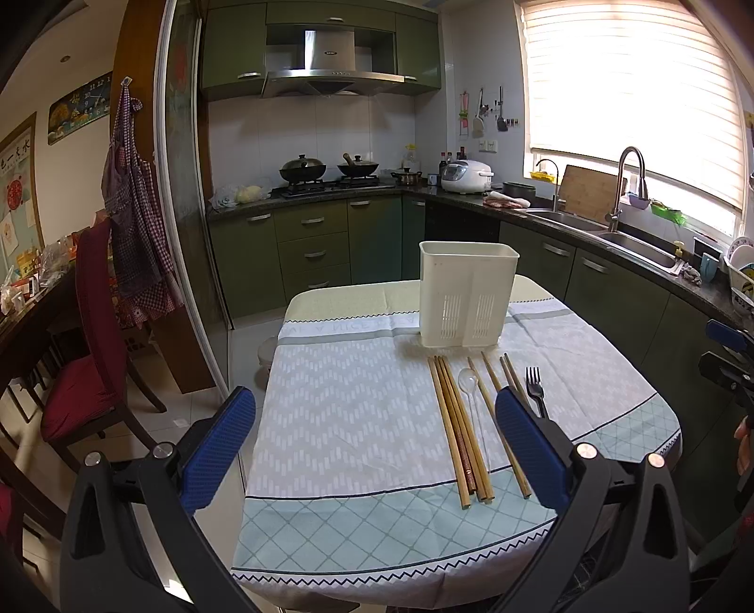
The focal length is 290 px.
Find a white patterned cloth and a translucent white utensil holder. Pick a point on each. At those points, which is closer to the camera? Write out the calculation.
White patterned cloth: at (352, 509), depth ≈ 23.2 cm
Translucent white utensil holder: at (467, 279), depth ≈ 39.6 cm
Comparison: 23.2 < 39.6
Closer to the camera: white patterned cloth
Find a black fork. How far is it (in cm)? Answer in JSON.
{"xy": [535, 390], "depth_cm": 35.5}
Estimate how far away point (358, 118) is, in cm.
200.4
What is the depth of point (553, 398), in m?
0.341
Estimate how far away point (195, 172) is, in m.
1.302
